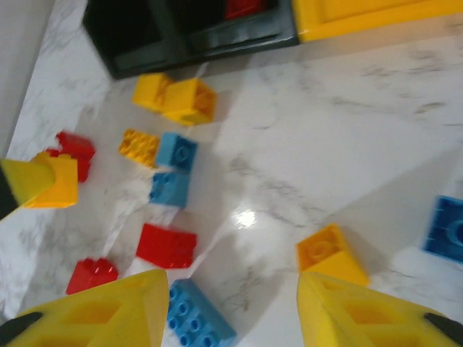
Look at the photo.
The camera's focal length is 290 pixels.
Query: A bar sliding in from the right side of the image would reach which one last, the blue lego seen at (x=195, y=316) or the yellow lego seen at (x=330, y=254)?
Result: The blue lego
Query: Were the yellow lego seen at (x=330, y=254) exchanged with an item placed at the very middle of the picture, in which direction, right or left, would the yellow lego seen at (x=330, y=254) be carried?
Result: Left
